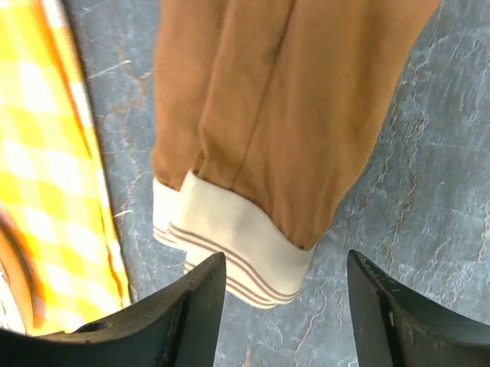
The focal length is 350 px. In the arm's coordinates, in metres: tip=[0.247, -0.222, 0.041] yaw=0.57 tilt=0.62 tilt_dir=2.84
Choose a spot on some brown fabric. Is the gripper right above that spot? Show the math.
Brown fabric: at (276, 88)
Spot straight below the gripper: (287, 257)
Gap right in the picture: about -0.005 m
Gap up in the picture: about 0.068 m
Picture right, in the arm's axes = (cos(yaw), sin(yaw)) = (cos(0.57), sin(0.57)) = (0.842, 0.540)
Picture up, in the arm's axes = (-sin(yaw), cos(yaw)) = (-0.540, 0.842)
Move = gap right * picture right + gap up * picture up = -0.005 * (0.842, 0.540) + 0.068 * (-0.540, 0.842) = (-0.041, 0.055) m
Target = tip + move = (0.247, -0.222) + (-0.041, 0.055) = (0.206, -0.167) m
Distance to move = sqrt((-0.041)^2 + 0.055^2) = 0.069 m
Lined up (within 0.02 m)? 0.069 >= 0.02, so no
